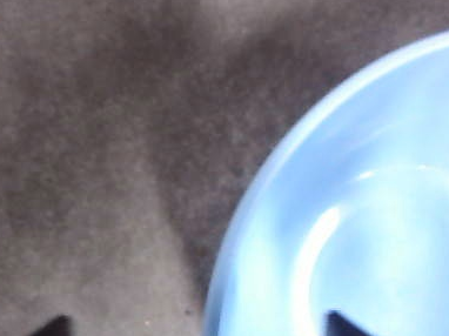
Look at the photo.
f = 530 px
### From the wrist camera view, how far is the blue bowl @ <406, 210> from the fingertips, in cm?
7.4 centimetres away.

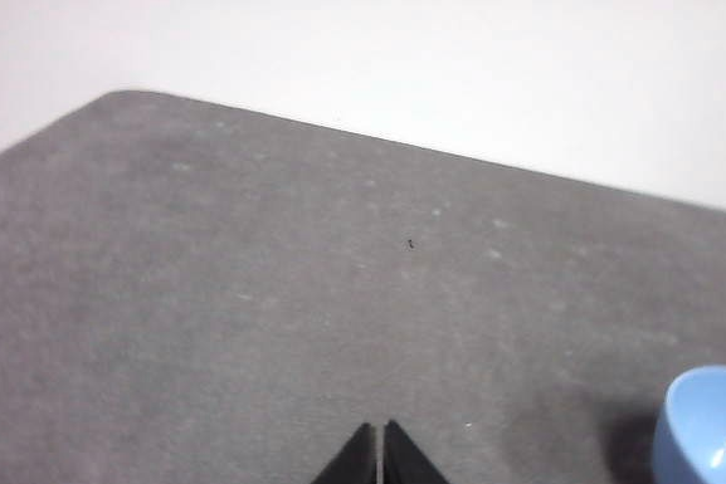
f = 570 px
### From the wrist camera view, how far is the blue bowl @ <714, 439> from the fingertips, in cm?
25.9 centimetres away.

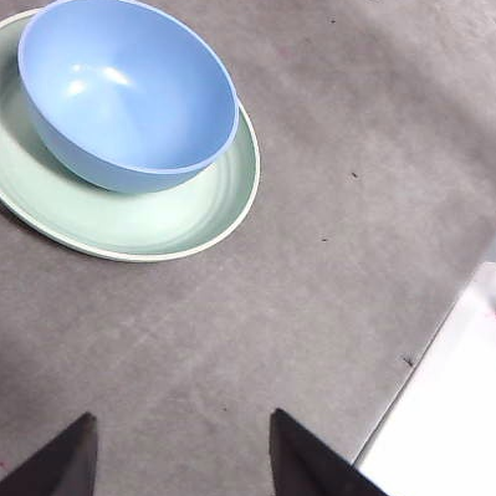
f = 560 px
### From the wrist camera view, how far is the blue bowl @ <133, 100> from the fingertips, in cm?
32.9 centimetres away.

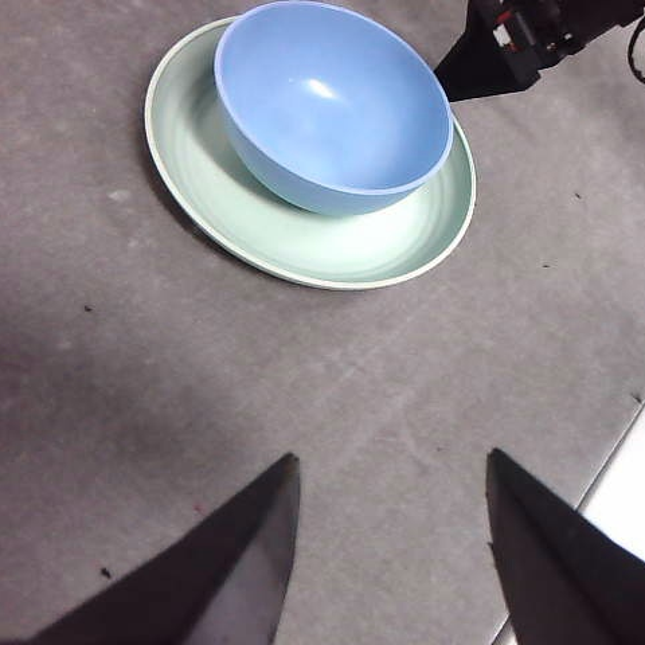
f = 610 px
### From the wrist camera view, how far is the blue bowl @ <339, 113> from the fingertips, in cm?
32.8 centimetres away.

